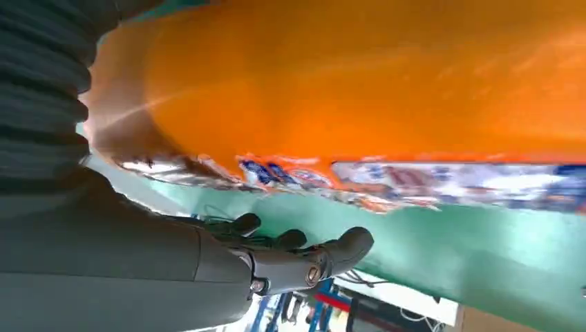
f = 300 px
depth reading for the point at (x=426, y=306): 0.684 meters
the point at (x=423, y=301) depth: 0.682 meters
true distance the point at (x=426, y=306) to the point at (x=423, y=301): 0.015 meters
